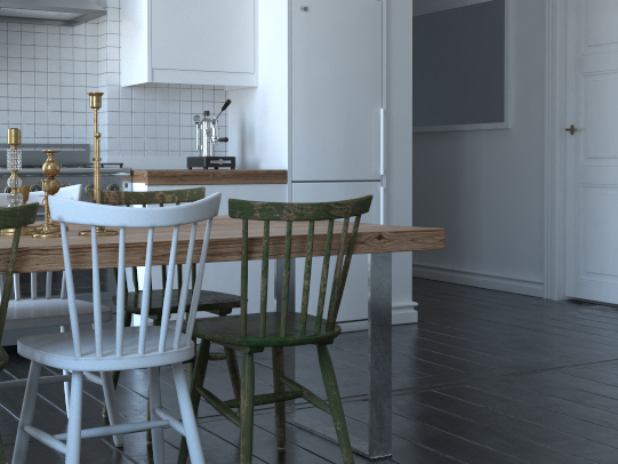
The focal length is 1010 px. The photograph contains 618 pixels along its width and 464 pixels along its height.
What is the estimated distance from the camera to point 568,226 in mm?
6699

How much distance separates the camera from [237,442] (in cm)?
333

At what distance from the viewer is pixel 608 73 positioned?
20.9 feet

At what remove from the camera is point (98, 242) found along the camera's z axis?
8.28ft

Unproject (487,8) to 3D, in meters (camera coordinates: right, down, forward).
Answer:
(1.28, -1.60, 7.17)

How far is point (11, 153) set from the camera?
113 inches

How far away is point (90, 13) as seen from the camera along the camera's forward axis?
4953 millimetres

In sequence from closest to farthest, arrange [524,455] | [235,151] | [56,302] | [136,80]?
[524,455] < [56,302] < [136,80] < [235,151]

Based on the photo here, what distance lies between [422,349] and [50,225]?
8.03 feet

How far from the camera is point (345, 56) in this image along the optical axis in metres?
5.34

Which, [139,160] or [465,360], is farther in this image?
[139,160]

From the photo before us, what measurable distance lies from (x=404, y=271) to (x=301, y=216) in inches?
123

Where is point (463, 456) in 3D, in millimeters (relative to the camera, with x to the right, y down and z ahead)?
(481, 699, 3192)

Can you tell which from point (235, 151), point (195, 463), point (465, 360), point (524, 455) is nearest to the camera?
point (195, 463)

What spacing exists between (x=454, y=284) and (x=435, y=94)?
1454mm

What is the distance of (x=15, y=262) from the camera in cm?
236

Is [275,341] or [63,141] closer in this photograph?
[275,341]

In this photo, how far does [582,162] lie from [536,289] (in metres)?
0.92

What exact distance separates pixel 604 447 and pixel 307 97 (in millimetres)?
2582

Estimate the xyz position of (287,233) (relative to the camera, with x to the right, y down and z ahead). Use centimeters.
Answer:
(-6, 0, 270)

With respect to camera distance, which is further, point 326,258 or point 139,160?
point 139,160

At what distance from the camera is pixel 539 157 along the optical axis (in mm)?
6822

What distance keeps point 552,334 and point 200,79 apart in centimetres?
231
